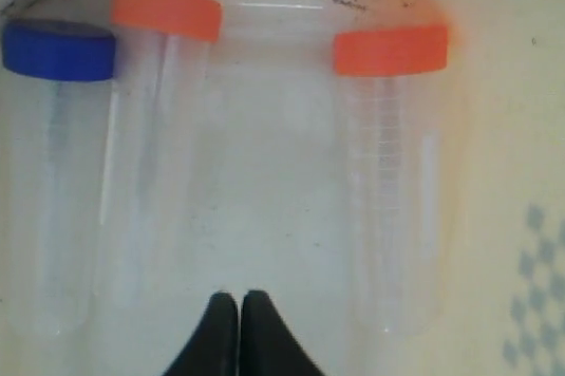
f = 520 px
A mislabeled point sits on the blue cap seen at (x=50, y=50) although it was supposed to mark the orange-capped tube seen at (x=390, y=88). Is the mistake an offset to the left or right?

Left

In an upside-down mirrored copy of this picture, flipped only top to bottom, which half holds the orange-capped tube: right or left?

Right

